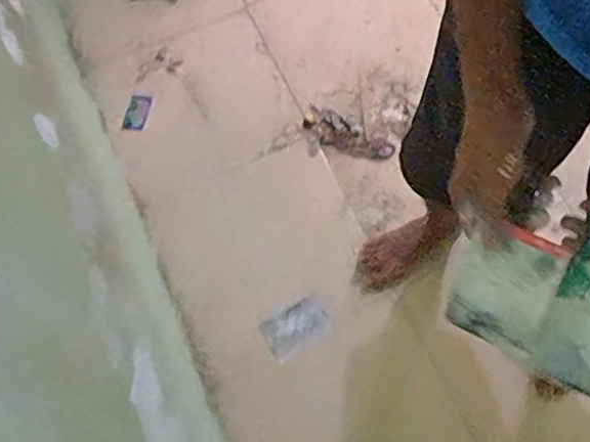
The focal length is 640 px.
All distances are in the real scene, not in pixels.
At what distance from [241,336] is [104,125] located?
23.24 inches

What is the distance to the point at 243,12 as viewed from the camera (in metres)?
1.667

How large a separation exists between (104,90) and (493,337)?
4.216 ft

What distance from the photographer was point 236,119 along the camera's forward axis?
150.6cm

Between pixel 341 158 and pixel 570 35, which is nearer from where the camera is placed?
pixel 570 35

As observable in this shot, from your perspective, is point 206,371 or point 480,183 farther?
point 206,371

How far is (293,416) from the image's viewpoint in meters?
1.224

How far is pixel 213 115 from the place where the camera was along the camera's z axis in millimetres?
1520

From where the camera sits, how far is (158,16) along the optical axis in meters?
1.725

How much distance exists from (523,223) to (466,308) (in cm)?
8.9

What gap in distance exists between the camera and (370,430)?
1198mm

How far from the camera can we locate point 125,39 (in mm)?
1680

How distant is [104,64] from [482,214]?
4.373ft

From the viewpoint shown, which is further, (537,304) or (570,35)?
(537,304)

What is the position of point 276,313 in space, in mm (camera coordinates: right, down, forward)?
(-27, 178, 1294)

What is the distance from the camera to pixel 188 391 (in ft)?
4.015

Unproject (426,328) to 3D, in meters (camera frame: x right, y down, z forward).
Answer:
(0.261, 0.213, 1.240)

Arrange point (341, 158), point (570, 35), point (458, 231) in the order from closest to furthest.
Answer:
point (570, 35)
point (458, 231)
point (341, 158)

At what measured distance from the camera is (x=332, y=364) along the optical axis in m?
1.254

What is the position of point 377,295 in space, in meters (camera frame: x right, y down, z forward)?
(0.169, 0.148, 1.279)

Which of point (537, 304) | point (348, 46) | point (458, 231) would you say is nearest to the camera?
point (537, 304)

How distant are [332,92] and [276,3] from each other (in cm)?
35.4

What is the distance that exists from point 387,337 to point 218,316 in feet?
1.062
